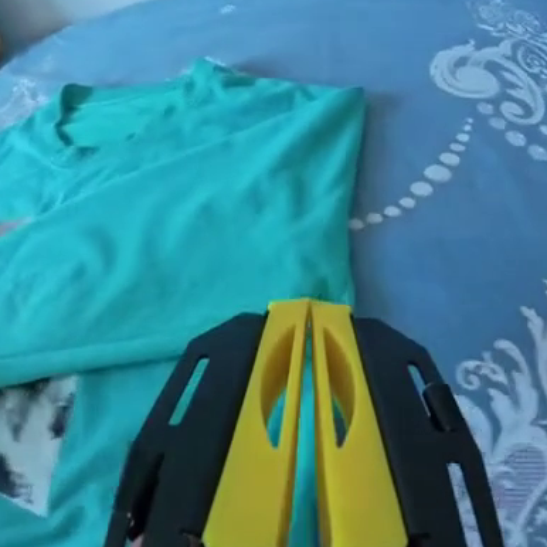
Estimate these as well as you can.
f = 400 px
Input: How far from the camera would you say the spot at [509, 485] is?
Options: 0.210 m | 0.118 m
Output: 0.210 m
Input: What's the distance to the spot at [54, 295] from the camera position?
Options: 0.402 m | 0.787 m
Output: 0.402 m
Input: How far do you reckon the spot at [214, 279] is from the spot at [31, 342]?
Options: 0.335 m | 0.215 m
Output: 0.215 m
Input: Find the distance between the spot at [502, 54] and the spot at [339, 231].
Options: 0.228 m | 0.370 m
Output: 0.370 m
